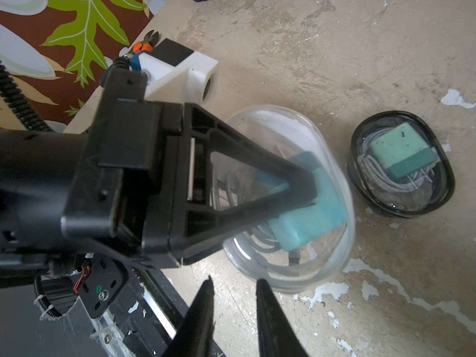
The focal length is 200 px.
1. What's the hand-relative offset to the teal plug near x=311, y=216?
right 4.2 cm, up 2.1 cm, forward 2.7 cm
